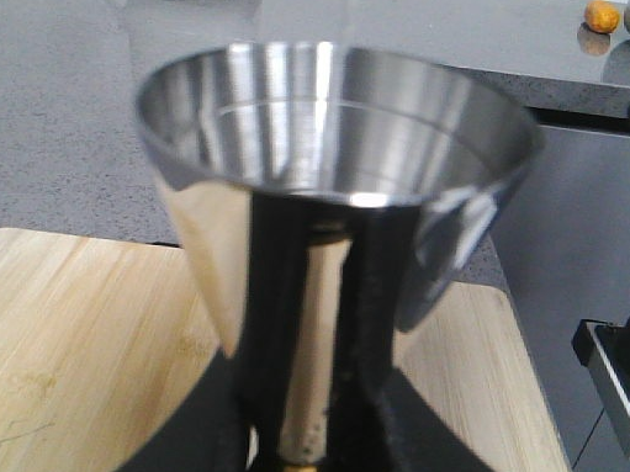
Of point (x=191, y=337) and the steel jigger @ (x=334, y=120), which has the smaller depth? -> steel jigger @ (x=334, y=120)
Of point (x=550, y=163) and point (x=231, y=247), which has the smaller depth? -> point (x=231, y=247)
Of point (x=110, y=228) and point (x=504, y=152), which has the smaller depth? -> point (x=504, y=152)
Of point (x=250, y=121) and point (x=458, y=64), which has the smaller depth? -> point (x=250, y=121)
